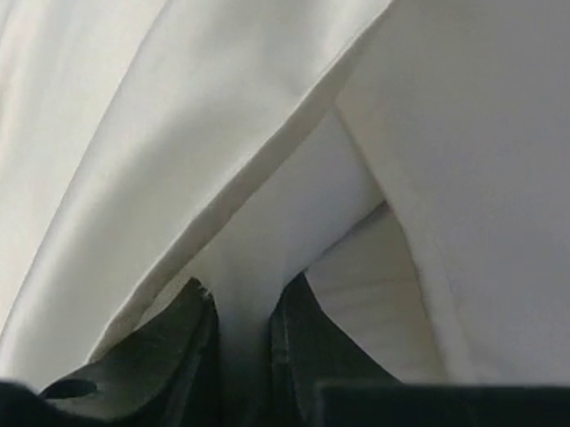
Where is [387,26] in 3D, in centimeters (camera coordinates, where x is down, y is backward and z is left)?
(-4.2, -14.5, -2.3)

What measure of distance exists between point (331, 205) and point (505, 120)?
5.3 cm

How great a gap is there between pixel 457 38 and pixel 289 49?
0.042 m

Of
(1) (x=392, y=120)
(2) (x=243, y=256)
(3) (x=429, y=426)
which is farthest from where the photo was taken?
(1) (x=392, y=120)

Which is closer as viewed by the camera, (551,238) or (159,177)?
(159,177)

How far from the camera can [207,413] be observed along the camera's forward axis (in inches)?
3.49

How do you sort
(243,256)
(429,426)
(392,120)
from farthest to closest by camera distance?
(392,120) > (243,256) > (429,426)

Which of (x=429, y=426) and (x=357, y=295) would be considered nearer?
(x=429, y=426)

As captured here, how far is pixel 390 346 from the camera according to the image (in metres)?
0.139

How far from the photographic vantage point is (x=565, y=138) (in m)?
0.162

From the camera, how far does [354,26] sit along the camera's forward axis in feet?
0.467

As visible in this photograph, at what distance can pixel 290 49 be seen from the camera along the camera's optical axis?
0.141 m

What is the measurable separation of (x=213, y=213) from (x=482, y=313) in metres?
0.068

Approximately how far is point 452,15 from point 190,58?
6.3cm

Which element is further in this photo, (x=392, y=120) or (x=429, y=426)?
(x=392, y=120)

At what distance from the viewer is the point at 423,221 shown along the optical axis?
0.475 ft

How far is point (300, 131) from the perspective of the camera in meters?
0.134

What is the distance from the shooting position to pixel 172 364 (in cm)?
8.4

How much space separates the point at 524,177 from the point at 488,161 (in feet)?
0.037

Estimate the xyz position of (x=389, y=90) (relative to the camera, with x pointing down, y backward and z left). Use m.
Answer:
(-0.028, -0.144, -0.023)

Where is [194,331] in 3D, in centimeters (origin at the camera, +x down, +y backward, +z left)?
(1.8, -9.7, 1.4)

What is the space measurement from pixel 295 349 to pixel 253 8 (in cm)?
8.7

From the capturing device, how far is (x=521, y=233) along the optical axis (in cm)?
15.6
